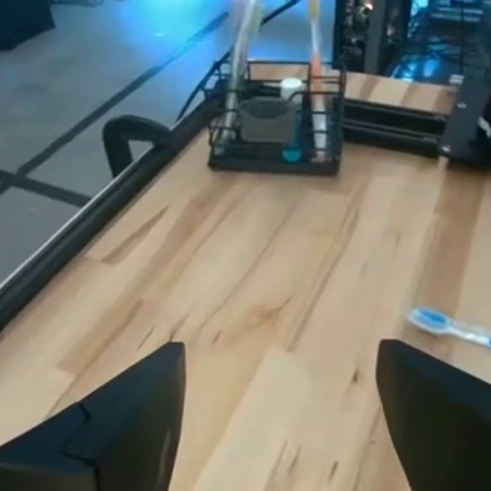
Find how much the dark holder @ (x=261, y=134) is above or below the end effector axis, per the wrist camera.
up 19 millimeters

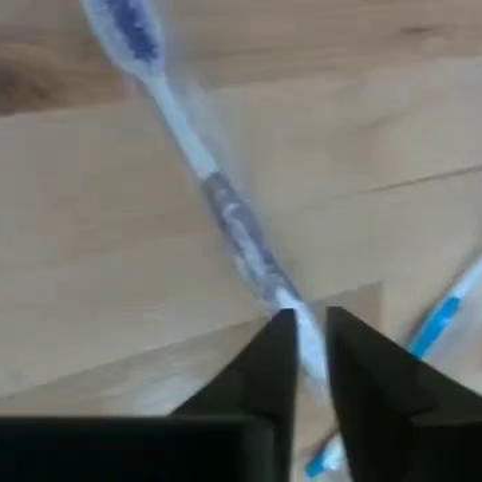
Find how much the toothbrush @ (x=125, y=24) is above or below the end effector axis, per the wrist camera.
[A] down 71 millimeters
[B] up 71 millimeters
B

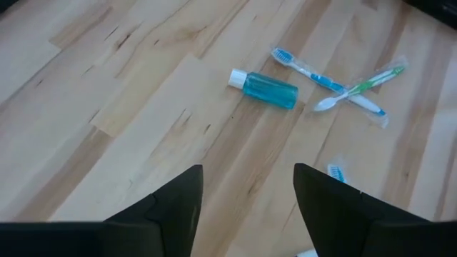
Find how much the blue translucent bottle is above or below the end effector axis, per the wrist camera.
up 7 millimeters

